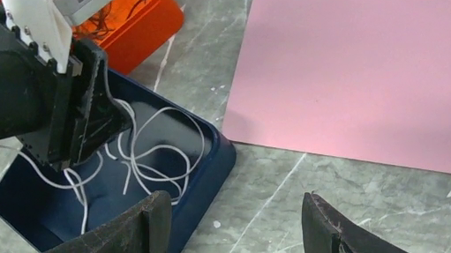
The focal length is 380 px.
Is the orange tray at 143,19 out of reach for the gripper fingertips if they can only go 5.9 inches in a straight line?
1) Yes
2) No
1) Yes
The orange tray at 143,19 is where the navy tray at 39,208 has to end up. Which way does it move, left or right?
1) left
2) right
2) right
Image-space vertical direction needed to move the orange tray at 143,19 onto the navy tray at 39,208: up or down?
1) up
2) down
2) down
